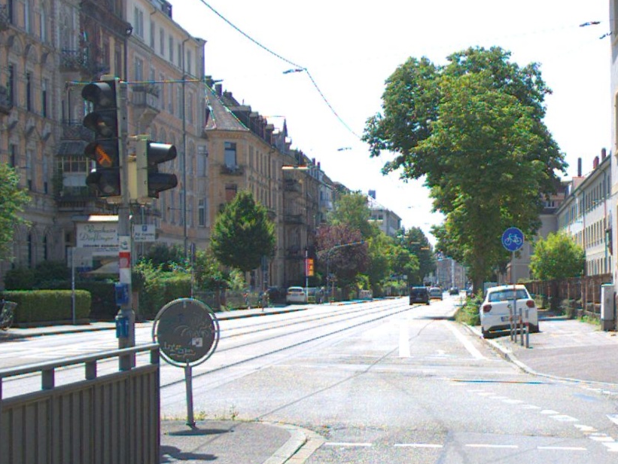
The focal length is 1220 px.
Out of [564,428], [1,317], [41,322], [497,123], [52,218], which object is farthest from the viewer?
[52,218]

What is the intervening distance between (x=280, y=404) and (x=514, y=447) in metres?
5.00

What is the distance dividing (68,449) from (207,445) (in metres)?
4.83

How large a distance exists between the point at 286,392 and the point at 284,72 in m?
9.17

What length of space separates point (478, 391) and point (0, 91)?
41.8 metres

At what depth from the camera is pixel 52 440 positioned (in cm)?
647

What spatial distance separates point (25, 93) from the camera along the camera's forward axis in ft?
205

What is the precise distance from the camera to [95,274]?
59.2 metres

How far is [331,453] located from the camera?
11320 millimetres

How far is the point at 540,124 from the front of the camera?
65.1m

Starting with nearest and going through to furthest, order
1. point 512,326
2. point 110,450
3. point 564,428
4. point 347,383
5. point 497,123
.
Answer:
point 110,450 → point 564,428 → point 347,383 → point 512,326 → point 497,123

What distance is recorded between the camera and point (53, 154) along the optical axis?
216 feet

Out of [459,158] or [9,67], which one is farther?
[9,67]

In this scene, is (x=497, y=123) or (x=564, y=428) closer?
(x=564, y=428)

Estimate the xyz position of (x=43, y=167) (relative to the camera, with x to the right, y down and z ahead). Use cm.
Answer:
(-1330, -308, 6454)

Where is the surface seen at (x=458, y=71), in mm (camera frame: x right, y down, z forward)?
(7792, -7955, 63288)

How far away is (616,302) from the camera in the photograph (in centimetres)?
3418

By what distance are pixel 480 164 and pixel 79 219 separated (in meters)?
19.4

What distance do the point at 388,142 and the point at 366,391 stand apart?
4396 centimetres

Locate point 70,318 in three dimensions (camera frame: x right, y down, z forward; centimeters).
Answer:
(-946, 332, 5057)

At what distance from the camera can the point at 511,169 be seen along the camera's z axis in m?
51.7

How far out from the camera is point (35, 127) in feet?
208

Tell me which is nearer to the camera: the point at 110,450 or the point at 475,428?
the point at 110,450
